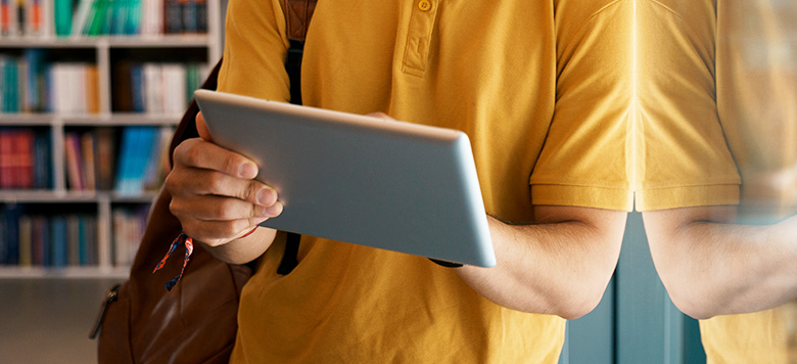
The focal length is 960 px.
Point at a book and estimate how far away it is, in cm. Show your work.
Position in the image: (127, 161)
Endpoints: (123, 193), (131, 127)
Size in pixels = sqrt((131 - 123)^2 + (193 - 127)^2) = 66 px
Actual size: about 25.7 cm
Distance from the camera = focal length * actual size / size in pixels = 960 * 25.7 / 66 = 373.8 cm
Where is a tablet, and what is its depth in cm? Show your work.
Position in the image: (359, 176)
Endpoints: (197, 102), (487, 227)
Size in pixels = sqrt((487 - 197)^2 + (227 - 102)^2) = 316 px
Actual size: about 25.6 cm
Distance from the camera = focal length * actual size / size in pixels = 960 * 25.6 / 316 = 77.8 cm
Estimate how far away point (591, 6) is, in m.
0.94
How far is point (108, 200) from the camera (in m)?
3.75
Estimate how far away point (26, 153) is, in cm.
369.7
